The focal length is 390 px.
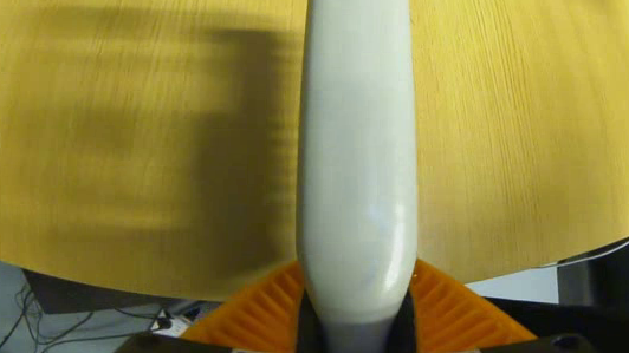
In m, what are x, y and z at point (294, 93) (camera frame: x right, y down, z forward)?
(-0.012, -0.056, 0.223)

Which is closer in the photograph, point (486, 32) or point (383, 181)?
point (383, 181)

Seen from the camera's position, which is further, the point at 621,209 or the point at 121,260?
the point at 621,209

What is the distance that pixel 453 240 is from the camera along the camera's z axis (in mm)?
237

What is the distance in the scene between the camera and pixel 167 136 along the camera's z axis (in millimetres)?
205

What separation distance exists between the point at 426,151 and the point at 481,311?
0.156 meters

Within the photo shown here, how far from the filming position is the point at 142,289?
7.68 inches

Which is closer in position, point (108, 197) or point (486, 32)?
point (108, 197)

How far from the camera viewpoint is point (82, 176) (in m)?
0.193

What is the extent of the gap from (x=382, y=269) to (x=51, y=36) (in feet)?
0.813

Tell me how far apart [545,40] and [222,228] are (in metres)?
0.320

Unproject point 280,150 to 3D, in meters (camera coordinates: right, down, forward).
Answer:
(-0.020, -0.017, 0.219)

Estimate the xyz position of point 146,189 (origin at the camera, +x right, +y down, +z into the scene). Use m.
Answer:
(-0.095, 0.013, 0.200)

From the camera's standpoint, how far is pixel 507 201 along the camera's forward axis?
0.816 ft

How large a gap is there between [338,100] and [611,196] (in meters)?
0.317

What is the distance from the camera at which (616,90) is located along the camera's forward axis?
0.295 metres

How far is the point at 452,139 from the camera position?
244 millimetres

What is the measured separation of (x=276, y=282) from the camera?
0.129 meters

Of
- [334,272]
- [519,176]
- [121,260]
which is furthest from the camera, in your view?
[519,176]

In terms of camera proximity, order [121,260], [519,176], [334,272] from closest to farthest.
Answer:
1. [334,272]
2. [121,260]
3. [519,176]

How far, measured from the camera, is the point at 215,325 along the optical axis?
102 millimetres

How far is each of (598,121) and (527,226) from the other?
14.9 centimetres

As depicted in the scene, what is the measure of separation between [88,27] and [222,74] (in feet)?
0.336
